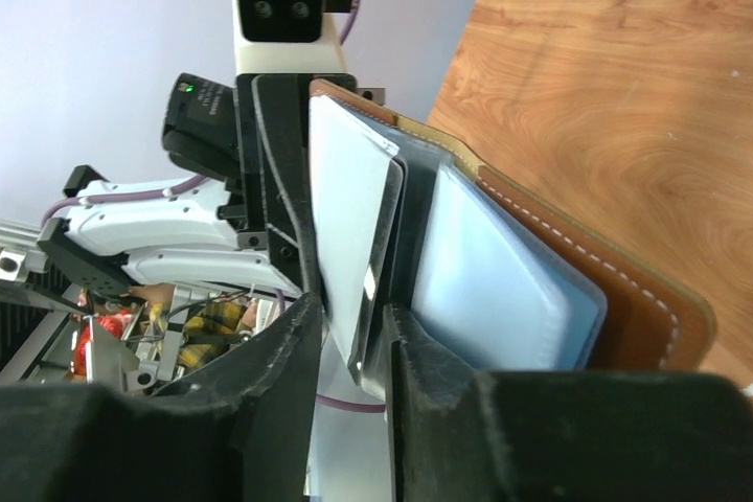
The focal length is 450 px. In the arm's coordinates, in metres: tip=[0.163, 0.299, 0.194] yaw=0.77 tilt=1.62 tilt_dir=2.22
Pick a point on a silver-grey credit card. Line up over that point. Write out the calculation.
Silver-grey credit card: pixel (347, 220)
Where the gripper would land: (732, 402)
Gap right in the picture: about 0.014 m, after correcting for the viewing angle (in raw pixels, the point is left of the landing spot)
Gap up in the picture: about 0.024 m
Picture right, in the arm's axes = (cos(yaw), sin(yaw)) = (cos(0.77), sin(0.77)) = (0.718, 0.696)
Picture up, in the arm's axes = (-sin(yaw), cos(yaw)) = (-0.696, 0.718)
Move = gap right * picture right + gap up * picture up = 0.014 * (0.718, 0.696) + 0.024 * (-0.696, 0.718) = (-0.007, 0.027) m
Target = tip + move = (0.163, 0.299) + (-0.007, 0.027) = (0.156, 0.326) m
Length of the move = sqrt((-0.007)^2 + 0.027^2) = 0.028 m
Lined up already (within 0.02 m)? 0.028 >= 0.02, so no
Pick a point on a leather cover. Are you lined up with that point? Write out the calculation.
Leather cover: pixel (652, 303)
Where the gripper would land: (732, 402)
Gap right in the picture: about 0.071 m, after correcting for the viewing angle (in raw pixels, the point is left of the landing spot)
Gap up in the picture: about -0.048 m, after correcting for the viewing angle (in raw pixels, the point is above the landing spot)
Picture right, in the arm's axes = (cos(yaw), sin(yaw)) = (cos(0.77), sin(0.77)) = (0.718, 0.696)
Picture up, in the arm's axes = (-sin(yaw), cos(yaw)) = (-0.696, 0.718)
Move = gap right * picture right + gap up * picture up = 0.071 * (0.718, 0.696) + (-0.048) * (-0.696, 0.718) = (0.084, 0.015) m
Target = tip + move = (0.163, 0.299) + (0.084, 0.015) = (0.247, 0.314) m
Length of the move = sqrt(0.084^2 + 0.015^2) = 0.085 m
Lined up (within 0.02 m)? 0.085 >= 0.02, so no
